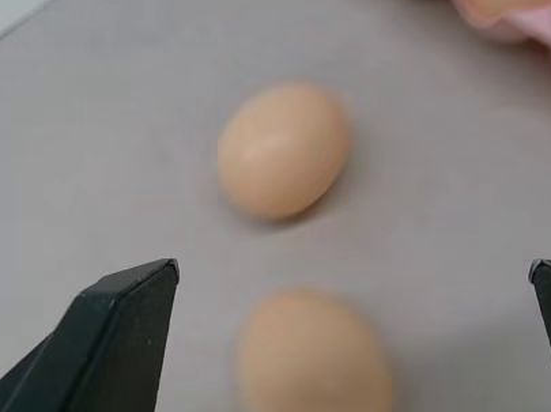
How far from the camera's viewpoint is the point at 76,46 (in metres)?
0.258

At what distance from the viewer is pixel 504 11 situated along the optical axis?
184mm

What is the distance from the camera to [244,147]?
16.7cm

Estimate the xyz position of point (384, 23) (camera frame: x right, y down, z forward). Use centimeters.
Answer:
(4.5, -7.6, 22.7)

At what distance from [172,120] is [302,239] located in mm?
78

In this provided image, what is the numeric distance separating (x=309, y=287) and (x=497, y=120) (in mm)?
93

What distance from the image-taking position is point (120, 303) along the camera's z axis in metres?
0.074

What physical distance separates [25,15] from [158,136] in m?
0.119

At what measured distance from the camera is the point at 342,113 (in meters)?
0.181

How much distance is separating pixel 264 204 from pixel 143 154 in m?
0.069

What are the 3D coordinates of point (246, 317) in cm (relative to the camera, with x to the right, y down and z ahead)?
(-0.9, 3.5, 16.6)

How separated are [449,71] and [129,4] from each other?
0.155 metres

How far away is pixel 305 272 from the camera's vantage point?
0.571 feet

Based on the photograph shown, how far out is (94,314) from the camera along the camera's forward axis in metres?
0.071

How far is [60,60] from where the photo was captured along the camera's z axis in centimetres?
25.5

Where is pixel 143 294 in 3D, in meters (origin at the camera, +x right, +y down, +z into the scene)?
(-0.020, 0.014, 0.082)

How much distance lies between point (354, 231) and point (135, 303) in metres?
0.112

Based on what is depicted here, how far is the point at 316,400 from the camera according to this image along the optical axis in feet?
0.415
